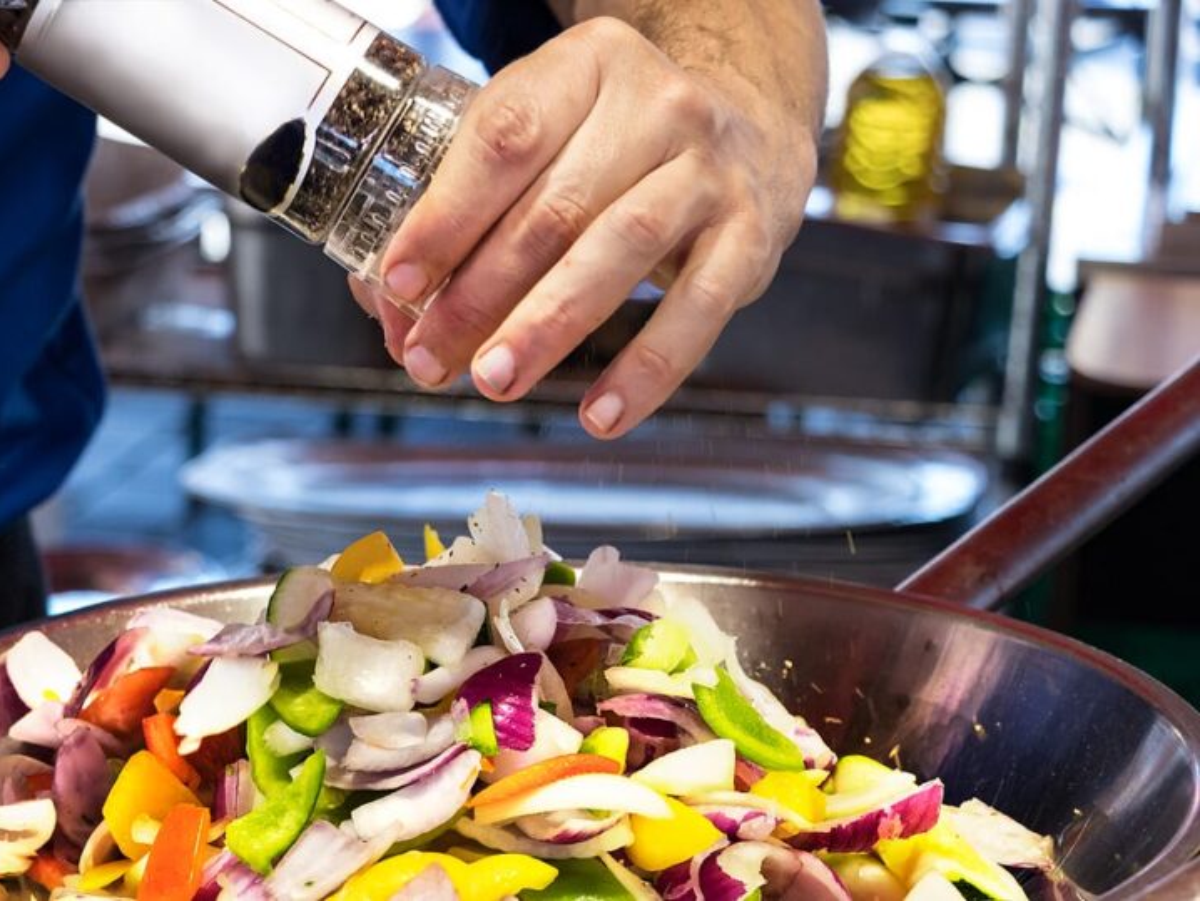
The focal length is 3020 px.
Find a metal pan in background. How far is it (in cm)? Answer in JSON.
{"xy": [614, 495], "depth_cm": 209.1}
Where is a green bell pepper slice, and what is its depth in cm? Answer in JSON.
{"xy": [278, 818], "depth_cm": 95.7}
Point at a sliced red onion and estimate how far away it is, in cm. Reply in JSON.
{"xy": [542, 846], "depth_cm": 94.7}
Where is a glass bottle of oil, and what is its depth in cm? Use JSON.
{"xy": [893, 136], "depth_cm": 266.3}
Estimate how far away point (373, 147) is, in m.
0.956
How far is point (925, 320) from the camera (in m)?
2.284
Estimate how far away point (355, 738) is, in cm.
97.8
